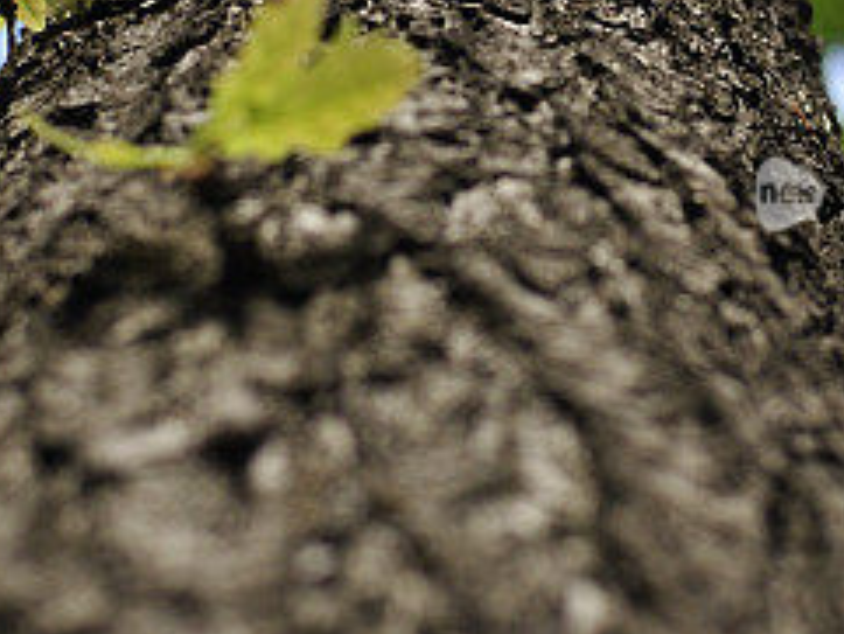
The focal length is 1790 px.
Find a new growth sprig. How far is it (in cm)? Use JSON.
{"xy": [274, 92], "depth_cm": 32.0}
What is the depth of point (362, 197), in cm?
34.7
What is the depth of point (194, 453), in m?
0.296
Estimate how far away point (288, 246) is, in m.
0.333
